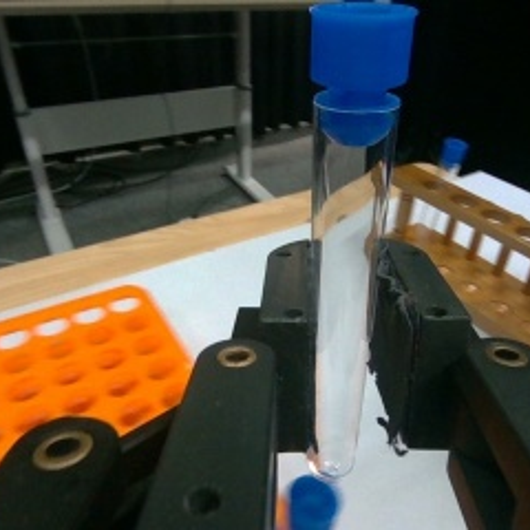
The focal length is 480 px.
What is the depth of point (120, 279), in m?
0.416
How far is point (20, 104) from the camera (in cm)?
142.2
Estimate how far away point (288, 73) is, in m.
2.381
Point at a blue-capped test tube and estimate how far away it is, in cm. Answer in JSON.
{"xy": [361, 32], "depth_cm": 5.7}
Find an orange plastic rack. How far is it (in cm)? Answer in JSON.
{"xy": [85, 358], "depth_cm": 27.3}
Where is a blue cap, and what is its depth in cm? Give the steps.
Pixel: (312, 495)
Edge pixels: (290, 502), (336, 502)
Size in pixels = 336 − 290 = 46 px
Actual size ≈ 1.4 cm
Depth = focal length × actual size ÷ size in pixels = 480 × 1.4 ÷ 46 = 14.6 cm
